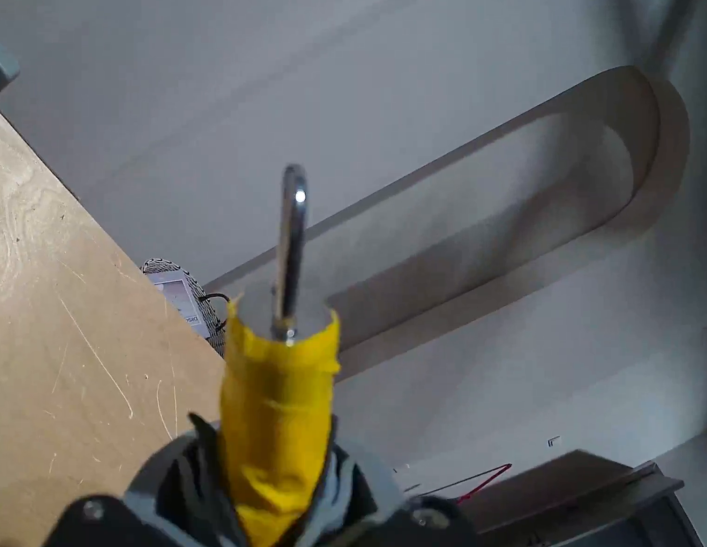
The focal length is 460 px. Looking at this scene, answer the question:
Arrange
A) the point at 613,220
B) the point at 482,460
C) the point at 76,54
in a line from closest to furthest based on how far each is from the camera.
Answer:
1. the point at 76,54
2. the point at 613,220
3. the point at 482,460

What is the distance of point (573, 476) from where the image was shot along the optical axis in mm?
3546

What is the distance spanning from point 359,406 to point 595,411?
5.982 feet

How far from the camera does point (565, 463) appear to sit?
339.5cm

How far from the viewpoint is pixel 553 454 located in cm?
326.5

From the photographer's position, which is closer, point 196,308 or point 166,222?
point 196,308

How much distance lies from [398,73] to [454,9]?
24.4 centimetres

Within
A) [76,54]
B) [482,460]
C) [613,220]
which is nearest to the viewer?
[76,54]

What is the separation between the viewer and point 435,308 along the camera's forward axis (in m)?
2.197

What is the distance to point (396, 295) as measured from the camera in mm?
2142

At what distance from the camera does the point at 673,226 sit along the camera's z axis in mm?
1990

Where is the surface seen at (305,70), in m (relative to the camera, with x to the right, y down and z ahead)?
(-0.132, -0.613, 1.352)

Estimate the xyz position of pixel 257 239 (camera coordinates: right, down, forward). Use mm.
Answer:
(-341, -130, 1629)

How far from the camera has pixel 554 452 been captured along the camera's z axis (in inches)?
128.03

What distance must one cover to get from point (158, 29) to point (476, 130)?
108.8cm

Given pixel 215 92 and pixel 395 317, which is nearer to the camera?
pixel 215 92

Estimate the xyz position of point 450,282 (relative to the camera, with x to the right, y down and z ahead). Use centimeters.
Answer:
(45.4, 3.8, 216.0)

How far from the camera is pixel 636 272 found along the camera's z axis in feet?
6.877

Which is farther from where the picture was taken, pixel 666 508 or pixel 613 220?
pixel 666 508

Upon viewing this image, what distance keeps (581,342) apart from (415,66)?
62.90 inches

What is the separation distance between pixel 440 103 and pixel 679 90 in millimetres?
953

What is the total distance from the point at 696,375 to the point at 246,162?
3.381m

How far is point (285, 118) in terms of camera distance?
4.652 feet
